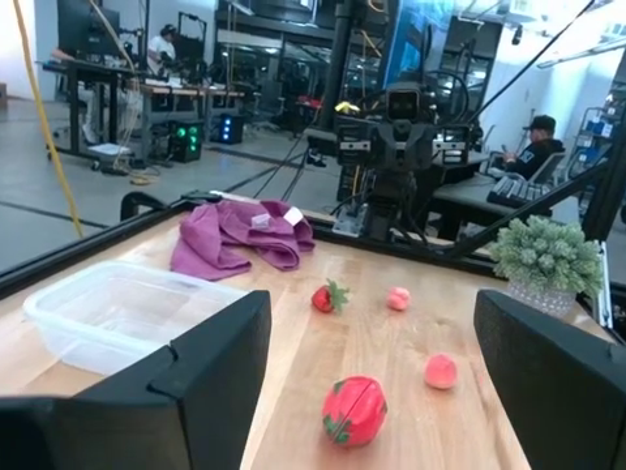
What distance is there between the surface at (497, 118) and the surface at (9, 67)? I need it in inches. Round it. about 208 inches
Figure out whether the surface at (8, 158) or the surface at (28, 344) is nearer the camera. the surface at (28, 344)
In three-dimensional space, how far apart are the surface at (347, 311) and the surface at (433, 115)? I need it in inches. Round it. about 12 inches
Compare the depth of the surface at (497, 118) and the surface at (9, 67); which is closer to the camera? the surface at (497, 118)
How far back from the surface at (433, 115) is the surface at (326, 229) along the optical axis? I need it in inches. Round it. about 7 inches
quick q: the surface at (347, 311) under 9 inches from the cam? nope
